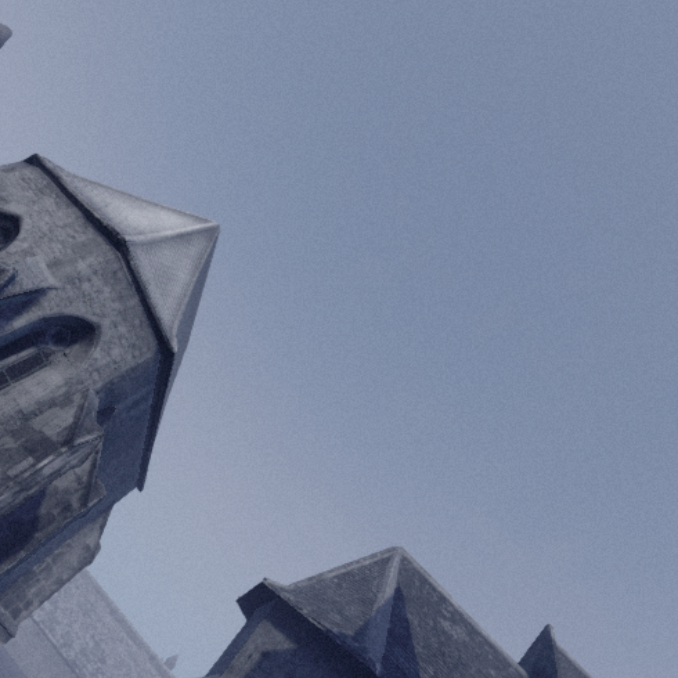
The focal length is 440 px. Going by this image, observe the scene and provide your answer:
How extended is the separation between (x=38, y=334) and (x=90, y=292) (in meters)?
1.26

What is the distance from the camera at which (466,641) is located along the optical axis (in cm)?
1532

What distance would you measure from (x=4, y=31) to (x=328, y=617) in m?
24.7

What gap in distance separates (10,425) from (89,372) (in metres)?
1.56

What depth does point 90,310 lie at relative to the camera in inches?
358

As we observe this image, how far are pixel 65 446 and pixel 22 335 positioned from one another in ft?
7.55

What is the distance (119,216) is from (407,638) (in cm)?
1351

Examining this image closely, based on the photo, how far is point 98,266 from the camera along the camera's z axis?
9037 millimetres

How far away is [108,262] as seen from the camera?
9174 mm

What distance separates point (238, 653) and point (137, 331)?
9011 millimetres

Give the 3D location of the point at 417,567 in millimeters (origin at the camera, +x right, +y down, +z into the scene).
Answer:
(2851, 8193, 16879)

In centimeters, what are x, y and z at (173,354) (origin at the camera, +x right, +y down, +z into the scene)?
(-393, 31, 1067)

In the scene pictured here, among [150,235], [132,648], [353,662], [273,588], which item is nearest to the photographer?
[150,235]

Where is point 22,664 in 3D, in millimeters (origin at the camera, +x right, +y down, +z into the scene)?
(-31042, 31607, 47274)

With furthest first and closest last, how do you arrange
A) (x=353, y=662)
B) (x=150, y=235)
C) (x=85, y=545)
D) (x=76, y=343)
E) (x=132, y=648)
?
(x=132, y=648) → (x=85, y=545) → (x=353, y=662) → (x=150, y=235) → (x=76, y=343)

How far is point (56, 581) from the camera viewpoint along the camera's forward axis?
15990mm

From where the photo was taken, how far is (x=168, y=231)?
11555mm

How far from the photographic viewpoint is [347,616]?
42.6ft

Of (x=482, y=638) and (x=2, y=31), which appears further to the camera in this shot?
(x=2, y=31)

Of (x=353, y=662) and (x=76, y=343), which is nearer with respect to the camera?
(x=76, y=343)

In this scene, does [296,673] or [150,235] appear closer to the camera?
[150,235]

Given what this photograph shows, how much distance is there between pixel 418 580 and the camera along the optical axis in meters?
16.2

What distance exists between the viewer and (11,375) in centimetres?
870
